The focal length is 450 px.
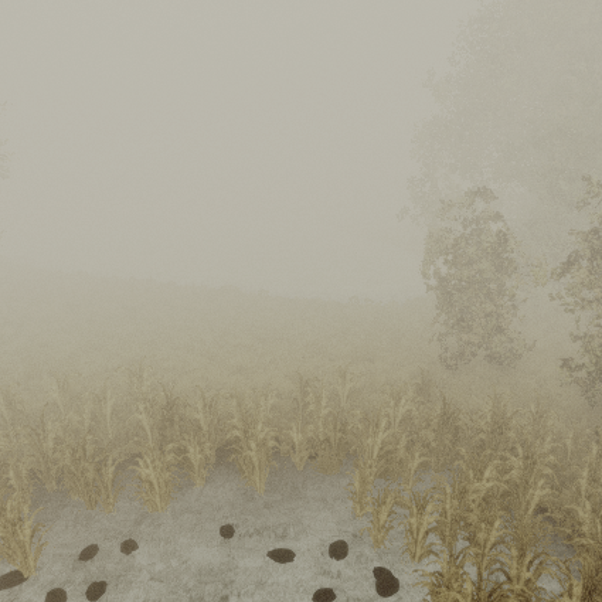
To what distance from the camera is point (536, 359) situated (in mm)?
16266

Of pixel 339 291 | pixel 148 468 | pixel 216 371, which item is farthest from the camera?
pixel 339 291

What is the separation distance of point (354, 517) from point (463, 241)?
8375mm

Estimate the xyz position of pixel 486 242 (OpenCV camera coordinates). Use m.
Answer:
(4.99, -1.51, 12.47)

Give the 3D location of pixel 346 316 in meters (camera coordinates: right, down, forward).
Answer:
(2.17, 0.83, 21.86)

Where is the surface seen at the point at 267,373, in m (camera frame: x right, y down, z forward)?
(-1.14, 2.45, 14.91)

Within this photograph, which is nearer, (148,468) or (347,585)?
(347,585)

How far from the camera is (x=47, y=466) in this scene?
9.22 meters

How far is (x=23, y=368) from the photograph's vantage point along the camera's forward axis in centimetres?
1428

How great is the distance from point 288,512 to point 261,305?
16.0 metres

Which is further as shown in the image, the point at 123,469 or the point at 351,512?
the point at 123,469

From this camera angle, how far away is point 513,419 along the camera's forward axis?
10.00 m

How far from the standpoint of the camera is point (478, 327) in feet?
44.0

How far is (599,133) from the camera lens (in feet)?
60.8

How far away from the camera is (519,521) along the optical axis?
831cm

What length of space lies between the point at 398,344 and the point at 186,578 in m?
11.5

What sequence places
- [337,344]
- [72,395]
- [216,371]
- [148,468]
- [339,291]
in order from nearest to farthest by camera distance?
[148,468] → [72,395] → [216,371] → [337,344] → [339,291]

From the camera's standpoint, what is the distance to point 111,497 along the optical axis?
839 cm

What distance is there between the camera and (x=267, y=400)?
11679mm

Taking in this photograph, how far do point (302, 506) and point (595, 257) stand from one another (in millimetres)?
8420

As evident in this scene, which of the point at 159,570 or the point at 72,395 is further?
the point at 72,395
